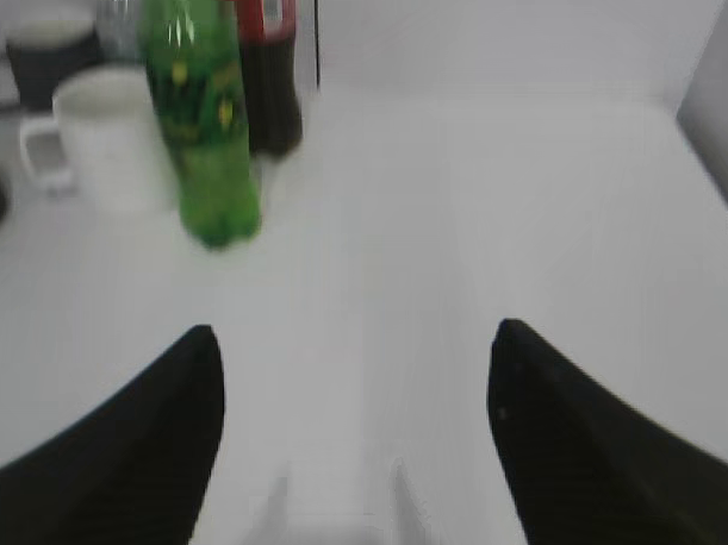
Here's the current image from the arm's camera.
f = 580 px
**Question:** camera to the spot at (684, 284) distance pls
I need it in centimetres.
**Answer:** It's 41.1 centimetres away.

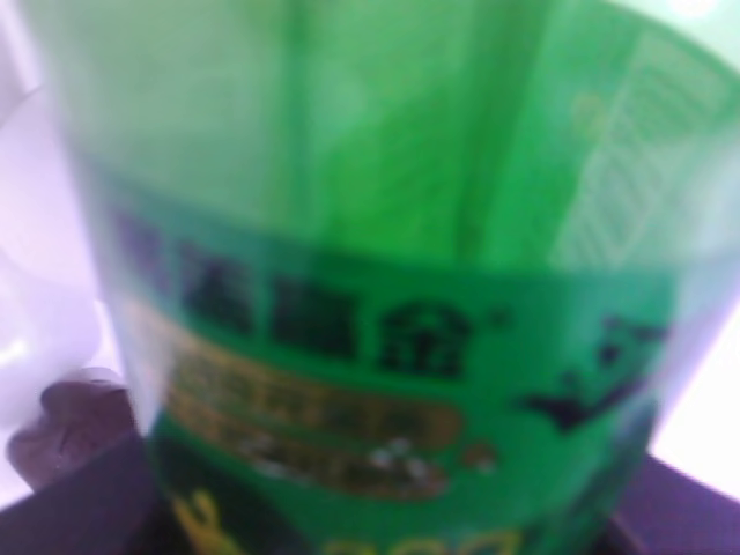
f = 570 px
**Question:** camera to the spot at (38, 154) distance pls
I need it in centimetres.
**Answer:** It's 19.5 centimetres away.

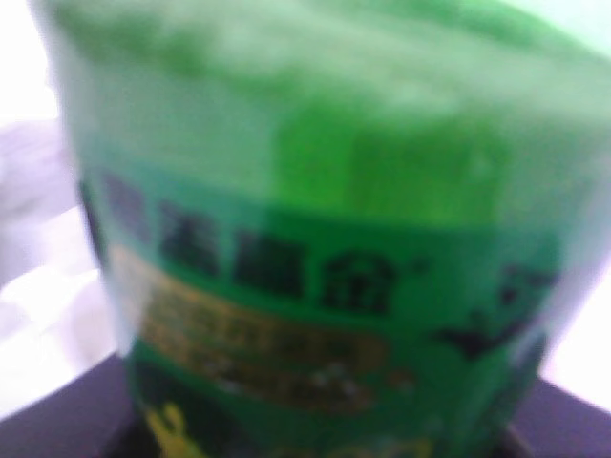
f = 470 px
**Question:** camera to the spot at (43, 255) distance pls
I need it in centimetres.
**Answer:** It's 32.0 centimetres away.

